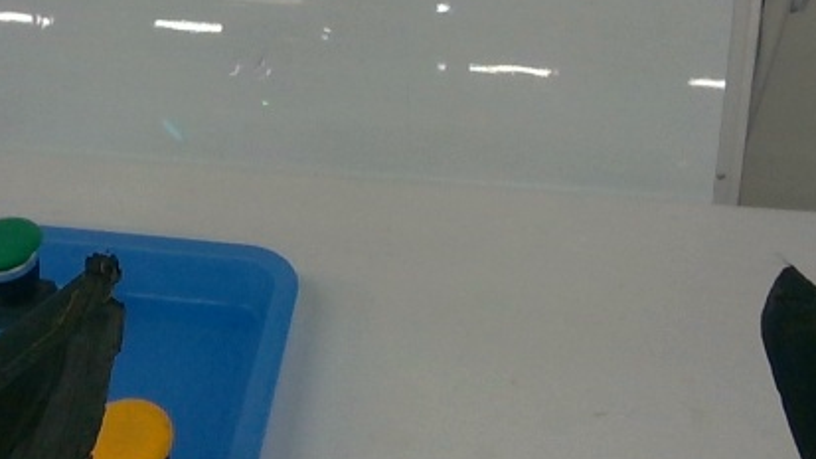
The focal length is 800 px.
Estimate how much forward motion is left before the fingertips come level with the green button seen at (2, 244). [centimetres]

~23.9cm

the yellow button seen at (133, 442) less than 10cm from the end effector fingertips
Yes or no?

no

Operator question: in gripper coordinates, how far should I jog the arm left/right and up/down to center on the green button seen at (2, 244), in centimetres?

left 19.7cm / down 18.6cm

